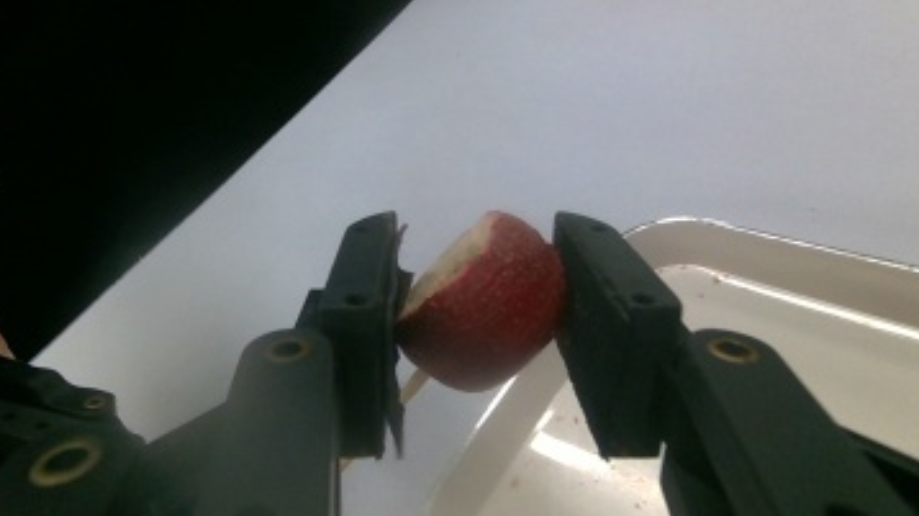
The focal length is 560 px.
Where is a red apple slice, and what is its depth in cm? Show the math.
Location: (481, 317)
Opposite edges: (424, 369), (549, 244)
Apparent span = √((549 − 424)² + (369 − 244)²) = 177 px
Actual span ≈ 2.9 cm
Distance from the camera = focal length × actual span ÷ apparent span = 560 × 2.9 ÷ 177 = 9.2 cm
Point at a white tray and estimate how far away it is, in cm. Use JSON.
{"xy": [863, 319], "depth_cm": 16.0}
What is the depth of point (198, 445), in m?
0.064
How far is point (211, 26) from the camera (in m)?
0.600
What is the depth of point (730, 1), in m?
0.296
